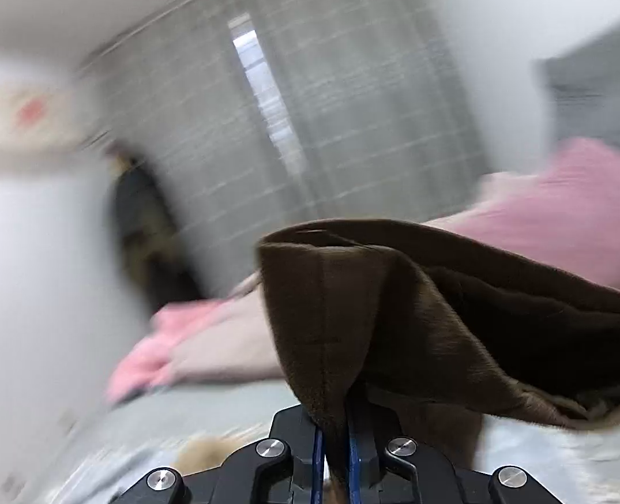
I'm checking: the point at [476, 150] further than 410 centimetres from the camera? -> no
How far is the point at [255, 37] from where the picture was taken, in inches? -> 77.5 inches
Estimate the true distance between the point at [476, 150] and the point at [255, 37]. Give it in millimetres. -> 1587 millimetres
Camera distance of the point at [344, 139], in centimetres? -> 206.4 centimetres
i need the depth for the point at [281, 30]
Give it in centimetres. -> 195.1 centimetres
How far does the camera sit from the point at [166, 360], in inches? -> 40.2 inches
